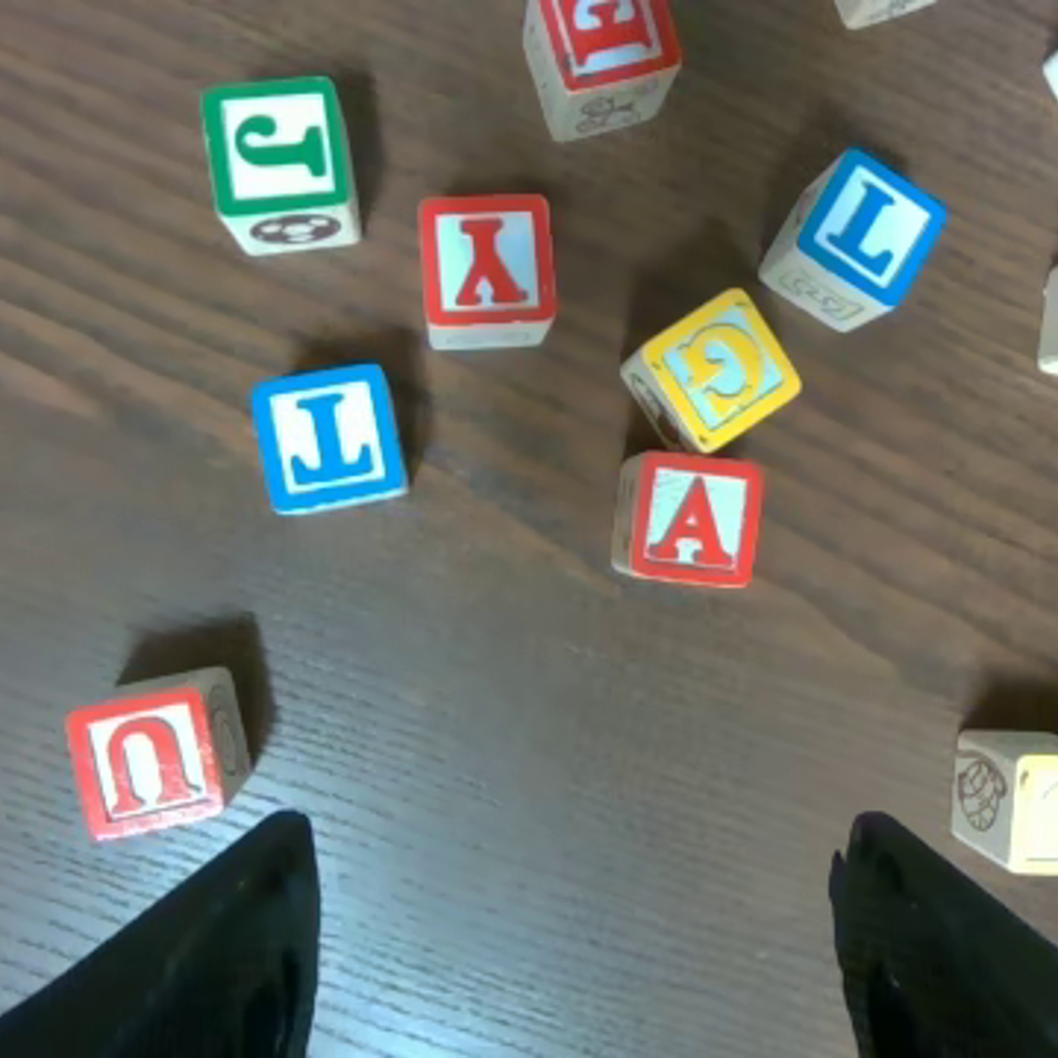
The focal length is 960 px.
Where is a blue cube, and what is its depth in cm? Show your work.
Position in the image: (330, 436)
Opposite edges: (317, 373), (340, 506)
Size in pixels = √((340 − 317)² + (506 − 373)²) = 135 px
Real size ≈ 3.1 cm
Depth = focal length × real size ÷ size in pixels = 960 × 3.1 ÷ 135 = 22.0 cm
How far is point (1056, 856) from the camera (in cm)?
23.9
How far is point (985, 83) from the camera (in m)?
0.27
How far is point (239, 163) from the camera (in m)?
0.21
